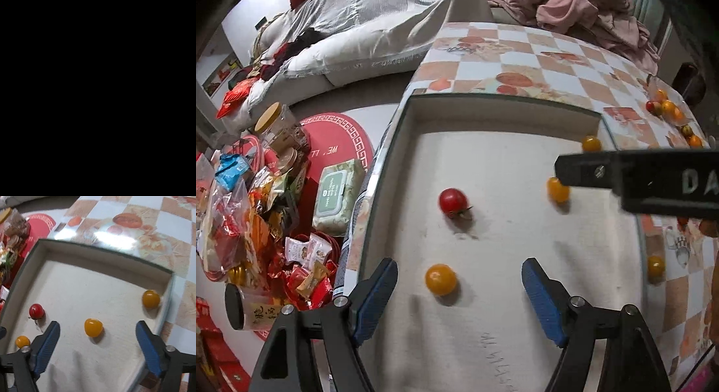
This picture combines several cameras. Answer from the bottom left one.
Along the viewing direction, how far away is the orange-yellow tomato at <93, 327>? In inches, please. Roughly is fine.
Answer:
Close to 6 inches.
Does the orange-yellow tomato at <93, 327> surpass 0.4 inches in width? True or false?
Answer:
True.
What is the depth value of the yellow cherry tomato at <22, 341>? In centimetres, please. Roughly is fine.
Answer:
16 centimetres from the camera.
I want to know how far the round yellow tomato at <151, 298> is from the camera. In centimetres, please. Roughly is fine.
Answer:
I'd estimate 13 centimetres.
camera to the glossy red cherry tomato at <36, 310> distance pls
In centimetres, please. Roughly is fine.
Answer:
16 centimetres from the camera.
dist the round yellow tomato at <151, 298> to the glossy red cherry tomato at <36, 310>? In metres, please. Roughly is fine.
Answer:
0.15 metres or so.
